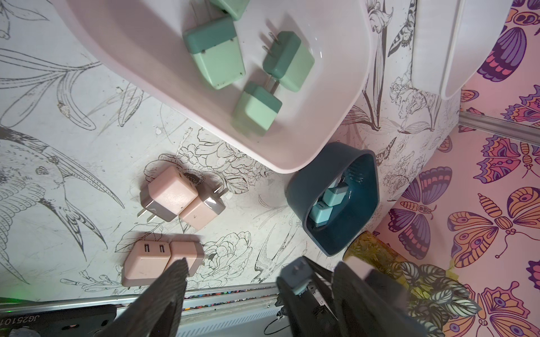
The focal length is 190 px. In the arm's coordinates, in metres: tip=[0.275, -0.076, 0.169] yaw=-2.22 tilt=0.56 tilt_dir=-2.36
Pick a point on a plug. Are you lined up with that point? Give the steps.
Plug: pixel (169, 192)
Spot straight below the gripper: (185, 146)
Error right in the image ~ -0.029 m
Error up in the image ~ -0.032 m
Image right, in the arm's axes = (cos(yaw), sin(yaw)) = (cos(-2.22), sin(-2.22)) = (-0.605, -0.797)
Image up, in the arm's axes = (-sin(yaw), cos(yaw)) = (0.797, -0.605)
Move = error right * image right + error up * image up = -0.029 * (-0.605, -0.797) + (-0.032) * (0.797, -0.605) = (-0.008, 0.042) m
Target = tip + move = (0.275, -0.076) + (-0.008, 0.042) = (0.267, -0.034) m
Distance to move = sqrt((-0.008)**2 + 0.042**2) = 0.043 m
Lined up (within 0.02 m)? 0.043 >= 0.02, so no
